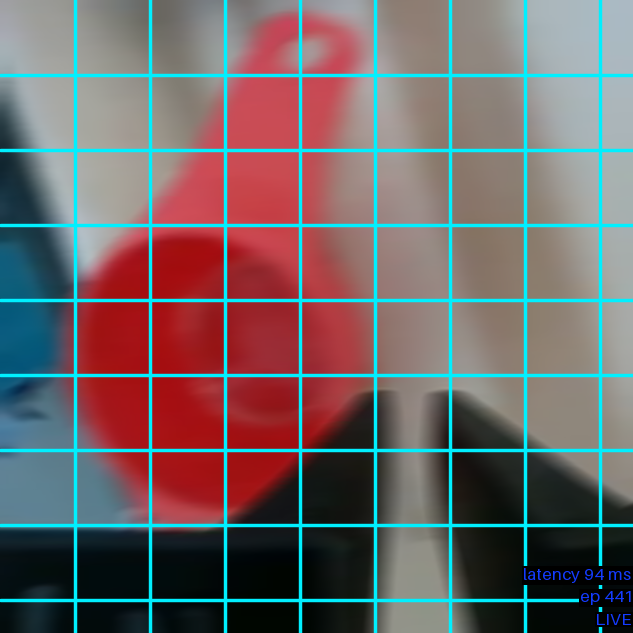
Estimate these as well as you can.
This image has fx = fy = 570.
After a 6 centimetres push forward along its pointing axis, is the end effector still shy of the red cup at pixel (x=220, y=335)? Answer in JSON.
{"answer": true}
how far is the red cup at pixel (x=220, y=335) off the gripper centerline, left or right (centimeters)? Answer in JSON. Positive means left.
{"left_cm": 6.1}
